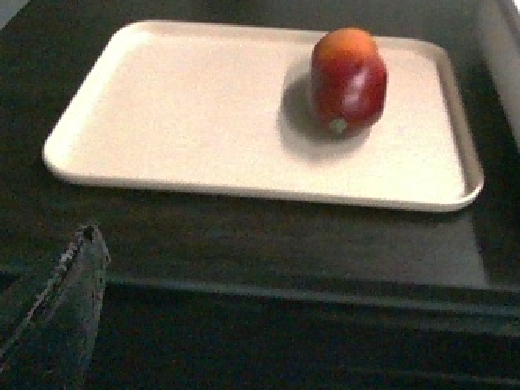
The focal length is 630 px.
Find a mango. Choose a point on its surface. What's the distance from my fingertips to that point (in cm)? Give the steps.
Where the fingertips would meet: pixel (359, 250), depth: about 10.0 cm
Mango: pixel (347, 78), depth: about 44.6 cm
Ahead = object depth - fingertip depth = 44.6 - 10.0 = 34.6 cm
Right of the fingertips: about 2.1 cm
Down from the fingertips: about -4.4 cm
Straight-line distance = sqrt(ahead^2 + right^2 + down^2) = sqrt(34.6^2 + 2.1^2 + (-4.4)^2) = 34.9 cm
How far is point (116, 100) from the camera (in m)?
0.49
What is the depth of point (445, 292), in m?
0.36
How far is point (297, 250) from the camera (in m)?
0.38
